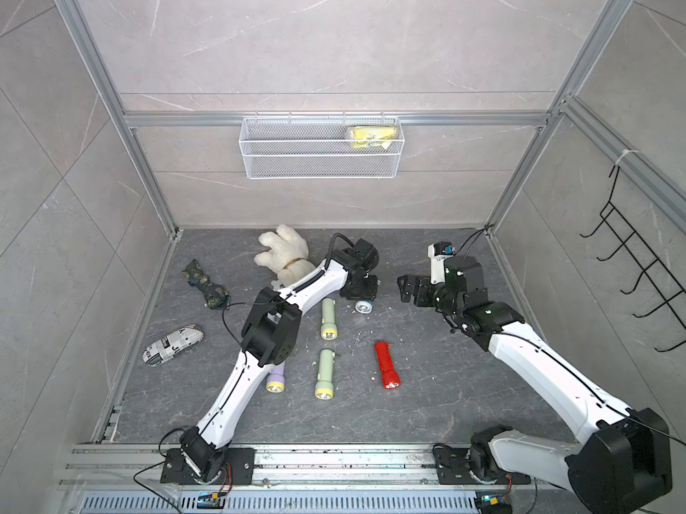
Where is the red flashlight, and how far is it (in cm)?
(390, 377), 85.0 cm
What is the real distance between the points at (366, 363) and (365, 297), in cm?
17.9
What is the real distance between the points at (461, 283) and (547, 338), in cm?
60.6
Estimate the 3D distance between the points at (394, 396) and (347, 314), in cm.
26.1
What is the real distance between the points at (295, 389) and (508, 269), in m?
0.842
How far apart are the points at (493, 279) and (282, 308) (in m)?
0.780
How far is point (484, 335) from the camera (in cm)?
56.8
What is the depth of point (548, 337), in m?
1.003
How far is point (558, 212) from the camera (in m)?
0.946
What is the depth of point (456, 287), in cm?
62.9
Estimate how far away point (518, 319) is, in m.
0.564
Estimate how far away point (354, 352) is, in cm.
92.8
